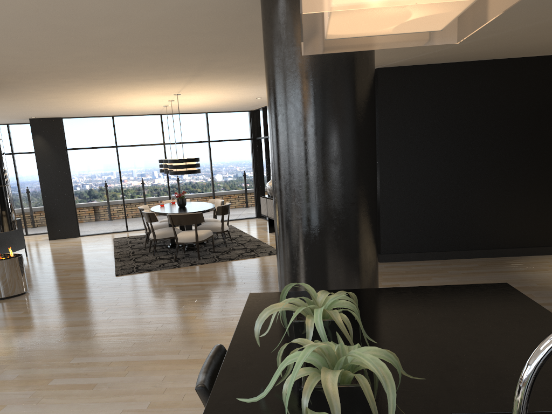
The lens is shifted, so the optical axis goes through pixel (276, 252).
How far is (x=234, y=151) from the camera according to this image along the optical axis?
12.1 m

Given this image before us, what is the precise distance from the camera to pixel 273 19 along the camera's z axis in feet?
9.49

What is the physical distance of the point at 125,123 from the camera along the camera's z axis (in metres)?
11.2

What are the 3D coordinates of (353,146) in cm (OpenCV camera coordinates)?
(51, -69, 312)

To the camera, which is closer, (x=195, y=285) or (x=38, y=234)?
(x=195, y=285)

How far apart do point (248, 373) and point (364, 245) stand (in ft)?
6.75

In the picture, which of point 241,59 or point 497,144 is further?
point 497,144

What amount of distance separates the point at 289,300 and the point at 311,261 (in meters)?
1.74

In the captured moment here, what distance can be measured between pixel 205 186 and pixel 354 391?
37.3ft

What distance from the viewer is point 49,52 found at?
4.41 metres

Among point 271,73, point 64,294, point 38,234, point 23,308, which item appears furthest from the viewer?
point 38,234

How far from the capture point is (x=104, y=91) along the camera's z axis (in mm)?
7165

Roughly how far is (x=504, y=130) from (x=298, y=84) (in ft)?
15.7

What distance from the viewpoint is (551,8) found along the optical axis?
3992 millimetres

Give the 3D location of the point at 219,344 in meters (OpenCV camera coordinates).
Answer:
(-0.23, 0.38, 1.94)

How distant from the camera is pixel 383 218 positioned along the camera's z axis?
692 cm

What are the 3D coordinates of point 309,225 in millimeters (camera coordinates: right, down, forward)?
(220, -176, 3104)

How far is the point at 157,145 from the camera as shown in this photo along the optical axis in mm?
11505

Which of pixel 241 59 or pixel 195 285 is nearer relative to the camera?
pixel 241 59

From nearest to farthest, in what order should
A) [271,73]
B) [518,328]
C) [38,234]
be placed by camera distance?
[518,328] → [271,73] → [38,234]

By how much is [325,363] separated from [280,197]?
2.12 m

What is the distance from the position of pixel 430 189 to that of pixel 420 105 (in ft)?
3.83

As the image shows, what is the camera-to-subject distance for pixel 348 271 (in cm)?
325
